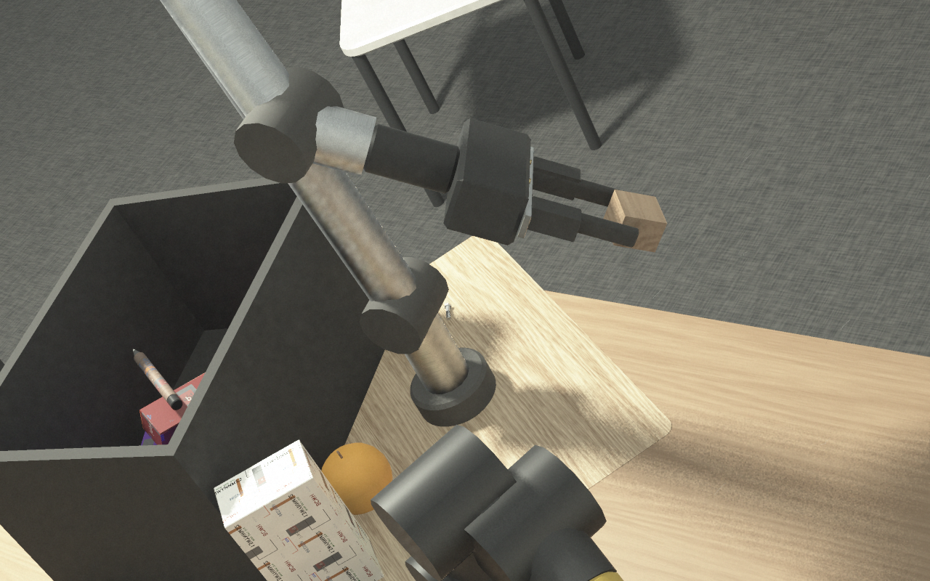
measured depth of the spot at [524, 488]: 113 cm
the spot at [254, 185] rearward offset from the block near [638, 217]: 39 cm
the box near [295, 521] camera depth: 143 cm
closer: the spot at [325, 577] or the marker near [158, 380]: The spot at [325, 577]
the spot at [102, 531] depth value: 156 cm
